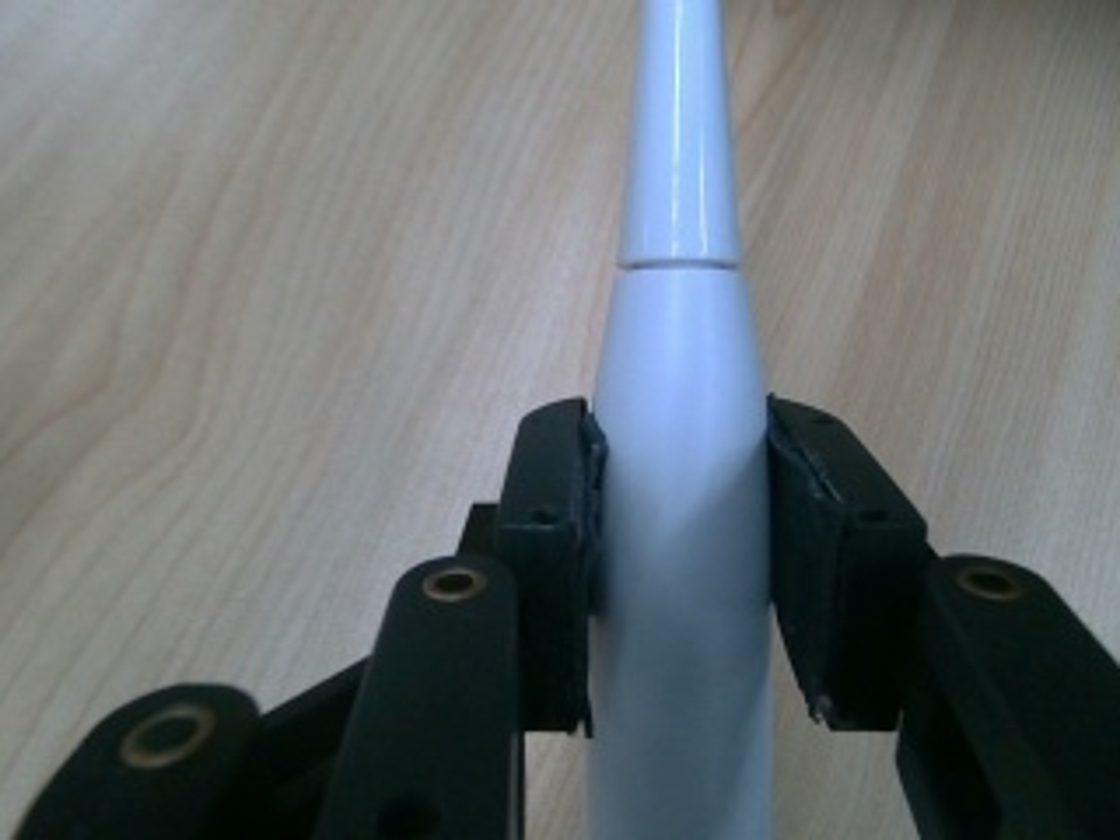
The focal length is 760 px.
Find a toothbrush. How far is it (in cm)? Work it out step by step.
Location: (680, 642)
Opposite edges: (600, 420), (764, 420)
Size in pixels = 764 - 600 = 164 px
True size ≈ 2.0 cm
Distance from the camera = focal length · true size / size in pixels = 760 · 2.0 / 164 = 9.3 cm
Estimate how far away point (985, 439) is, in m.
0.183
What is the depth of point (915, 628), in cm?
7.4
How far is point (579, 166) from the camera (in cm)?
20.2
